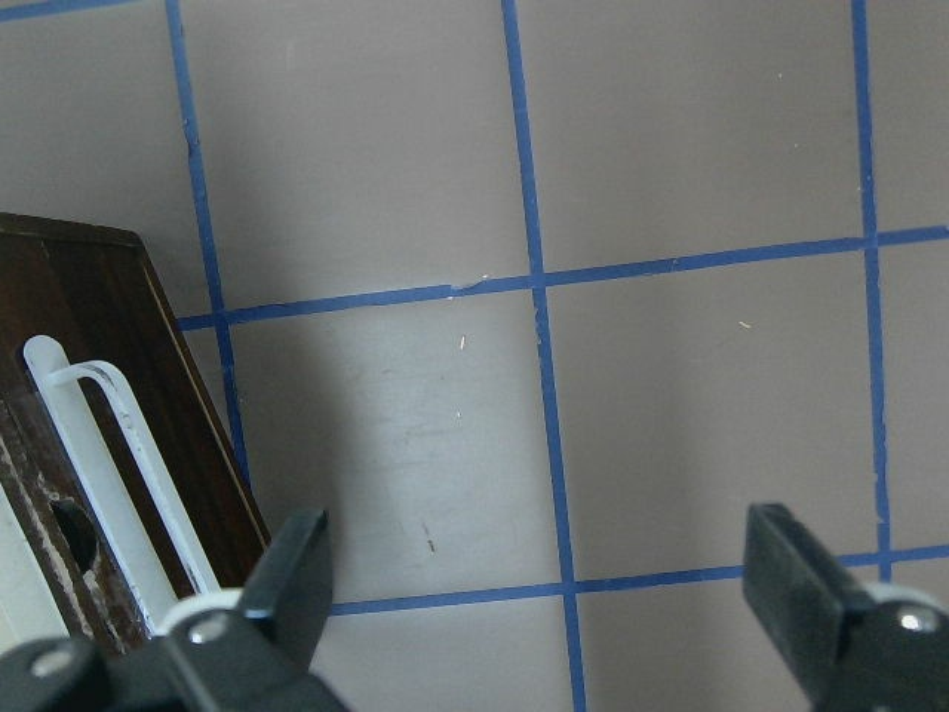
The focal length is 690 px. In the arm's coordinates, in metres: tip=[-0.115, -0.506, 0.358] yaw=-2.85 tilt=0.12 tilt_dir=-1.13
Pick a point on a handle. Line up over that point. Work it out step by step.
Handle: at (54, 374)
Where the gripper would land: (522, 362)
Gap right in the image ≈ -0.239 m
Gap up in the image ≈ 0.015 m
Image right, in the arm's axes = (cos(yaw), sin(yaw)) = (cos(-2.85), sin(-2.85)) = (-0.958, -0.287)
Image up, in the arm's axes = (-sin(yaw), cos(yaw)) = (0.287, -0.958)
Move = gap right × image right + gap up × image up = -0.239 × (-0.958, -0.287) + 0.015 × (0.287, -0.958) = (0.233, 0.054) m
Target = tip + move = (-0.115, -0.506) + (0.233, 0.054) = (0.118, -0.452) m
Distance to move = √(0.233² + 0.054²) = 0.239 m
Lined up before the move (within 0.02 m)? 0.239 ≥ 0.02, so no
